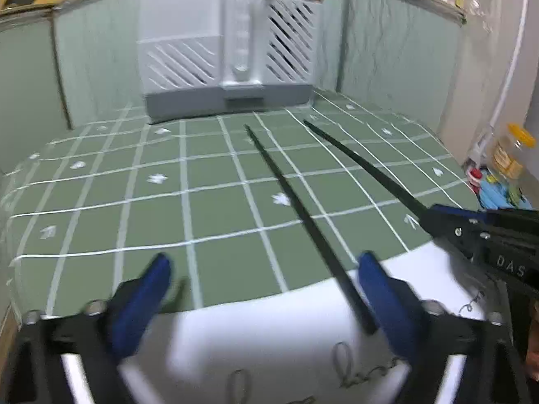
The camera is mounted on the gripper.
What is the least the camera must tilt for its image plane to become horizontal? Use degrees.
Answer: about 49 deg
